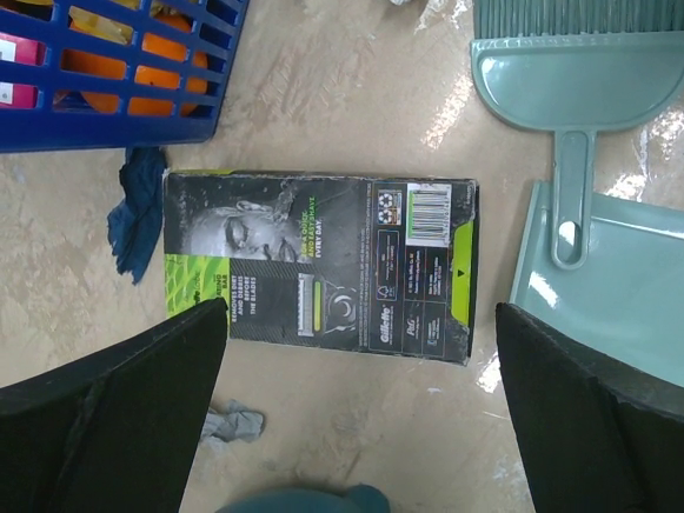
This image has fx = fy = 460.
find the forward offset of the mint-green brush at (586,45) from the fingertips along the gripper's axis
I need it in mm. Just the number.
173

find the forward offset of the blue basket at (61,124) from the fingertips along the gripper's axis
I need it in mm. Just the number.
78

find the forward offset of the brush handle at (573,145) from the fingertips along the gripper's axis
I need it in mm. Just the number.
137

Figure out whether the mint-green brush at (586,45) lies left or right of the hand.
right

